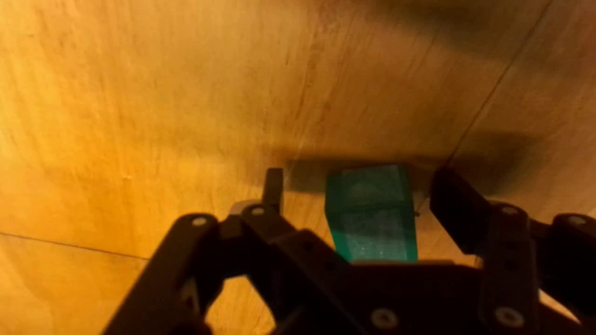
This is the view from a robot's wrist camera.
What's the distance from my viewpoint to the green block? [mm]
about 144 mm
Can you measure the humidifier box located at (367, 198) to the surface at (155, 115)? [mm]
no humidifier box in this image
